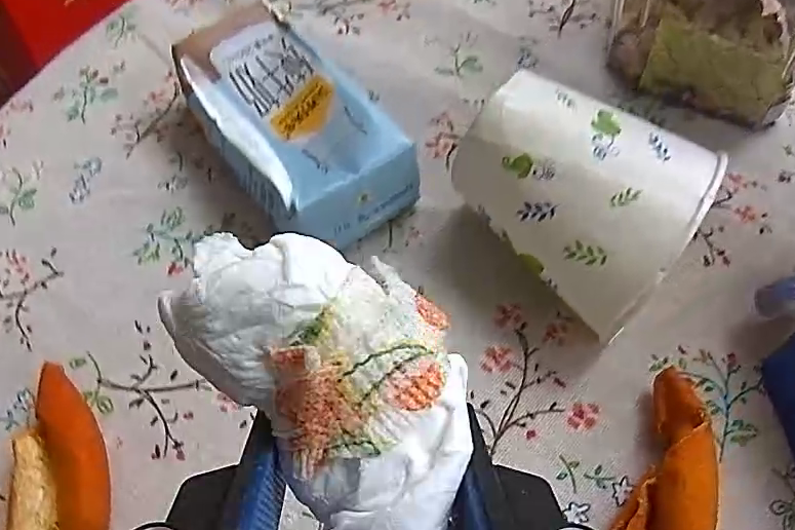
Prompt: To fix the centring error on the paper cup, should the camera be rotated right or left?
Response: right

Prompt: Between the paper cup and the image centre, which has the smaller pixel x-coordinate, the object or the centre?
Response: the centre

